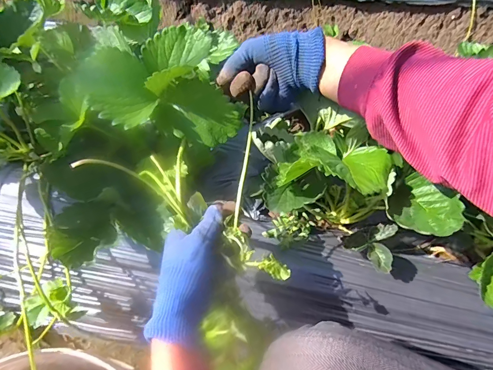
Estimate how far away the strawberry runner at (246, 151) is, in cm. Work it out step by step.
Endpoints: (252, 94), (236, 227)
Real size ≈ 14.8 cm
Size in pixels = √((252 − 236)² + (227 − 94)²) = 134 px
Focal length ≈ 330 px
Depth = focal length × real size ÷ size in pixels = 330 × 14.8 ÷ 134 = 36.4 cm
